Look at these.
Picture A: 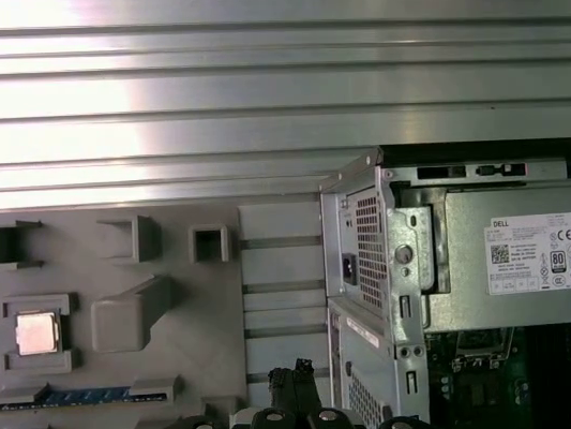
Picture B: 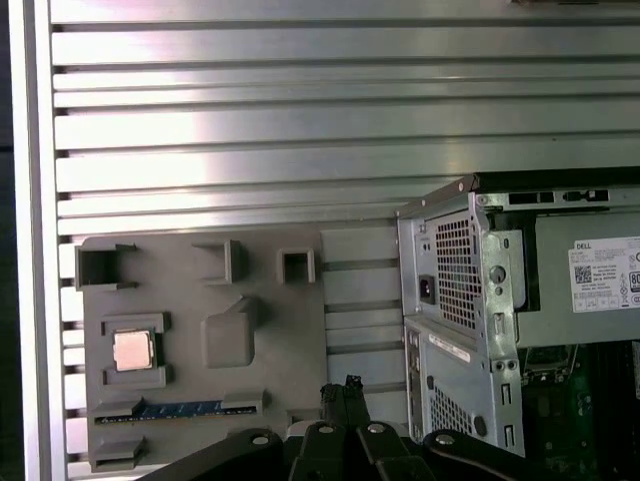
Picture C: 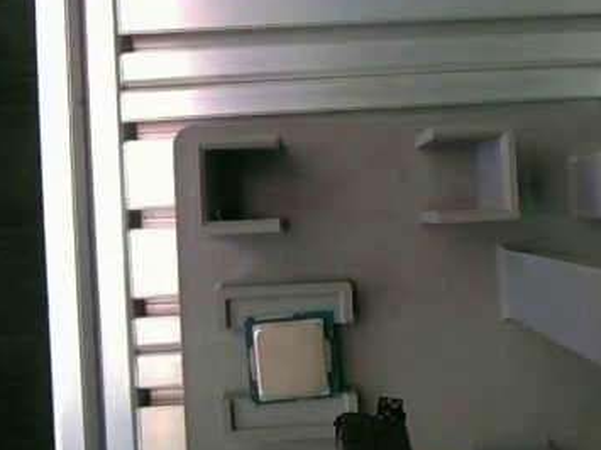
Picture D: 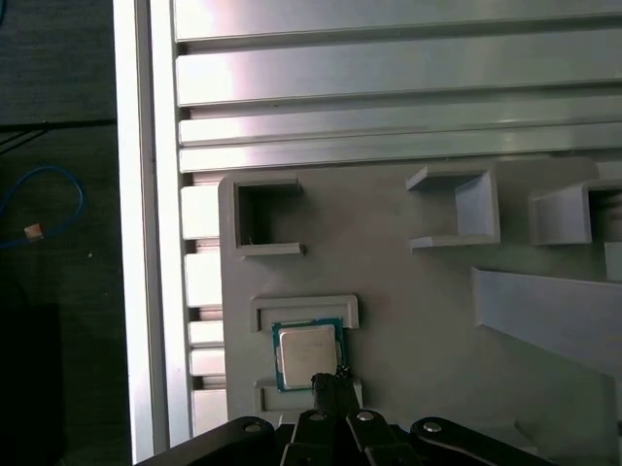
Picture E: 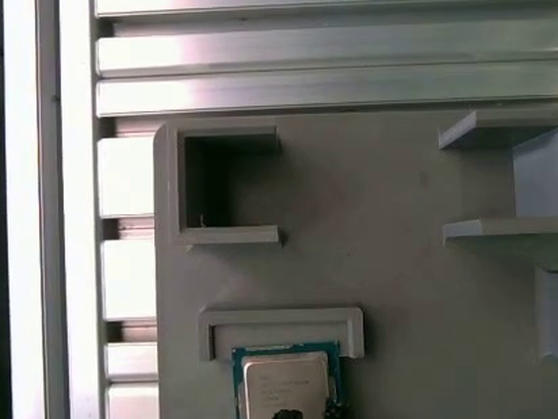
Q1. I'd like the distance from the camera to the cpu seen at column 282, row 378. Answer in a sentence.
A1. The cpu seen at column 282, row 378 appears at a camera distance of 18.4 cm.

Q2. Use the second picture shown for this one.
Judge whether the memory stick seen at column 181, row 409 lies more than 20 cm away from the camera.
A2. Yes

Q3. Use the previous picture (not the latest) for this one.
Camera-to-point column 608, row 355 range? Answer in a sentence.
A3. The z-distance from the camera to point column 608, row 355 is 12.0 cm.

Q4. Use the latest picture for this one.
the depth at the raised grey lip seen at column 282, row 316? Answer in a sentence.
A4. From where the picture was taken, the raised grey lip seen at column 282, row 316 is about 19.0 cm away.

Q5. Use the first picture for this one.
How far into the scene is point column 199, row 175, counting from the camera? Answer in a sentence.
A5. The estimated depth of point column 199, row 175 from the camera is 38.2 cm.

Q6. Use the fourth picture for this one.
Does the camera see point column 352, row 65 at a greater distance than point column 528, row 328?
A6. Yes

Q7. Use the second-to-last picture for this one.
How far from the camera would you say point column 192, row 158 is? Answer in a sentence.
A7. The depth of point column 192, row 158 is 23.0 cm.

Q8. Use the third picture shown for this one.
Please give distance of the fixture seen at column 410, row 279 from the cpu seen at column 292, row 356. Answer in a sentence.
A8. The distance separating the fixture seen at column 410, row 279 and the cpu seen at column 292, row 356 is roughly 6.2 cm.

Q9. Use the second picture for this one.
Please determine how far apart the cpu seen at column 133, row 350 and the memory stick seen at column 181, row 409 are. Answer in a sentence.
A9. The real-world distance between the cpu seen at column 133, row 350 and the memory stick seen at column 181, row 409 is approximately 6.7 cm.

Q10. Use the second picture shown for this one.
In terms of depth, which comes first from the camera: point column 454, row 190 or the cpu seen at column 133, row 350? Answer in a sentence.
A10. Of point column 454, row 190 and the cpu seen at column 133, row 350, the shallower in depth is point column 454, row 190.

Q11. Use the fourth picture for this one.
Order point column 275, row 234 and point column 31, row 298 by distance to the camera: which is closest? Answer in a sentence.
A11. In the depth comparison of point column 275, row 234 and point column 31, row 298, the closer one is point column 275, row 234.

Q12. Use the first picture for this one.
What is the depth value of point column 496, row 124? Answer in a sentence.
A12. The distance between the lens and point column 496, row 124 is 41.6 cm.

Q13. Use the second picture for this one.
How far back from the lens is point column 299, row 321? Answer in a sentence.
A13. Point column 299, row 321 lies at roughly 37.3 cm from the camera.

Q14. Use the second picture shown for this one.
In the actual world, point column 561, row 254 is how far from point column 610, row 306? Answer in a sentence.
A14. A straight line from point column 561, row 254 to point column 610, row 306 would be 4.4 cm long.

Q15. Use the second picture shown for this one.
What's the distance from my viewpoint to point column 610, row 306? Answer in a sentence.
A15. Point column 610, row 306 has a depth from the camera of 23.5 cm.

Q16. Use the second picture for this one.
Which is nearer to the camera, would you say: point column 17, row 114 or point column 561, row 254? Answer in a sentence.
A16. Between point column 561, row 254 and point column 17, row 114, the nearer to the camera turns out to be point column 561, row 254.

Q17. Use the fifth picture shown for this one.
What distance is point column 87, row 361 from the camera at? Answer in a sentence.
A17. Measured from the camera, point column 87, row 361 is 20.7 cm away.

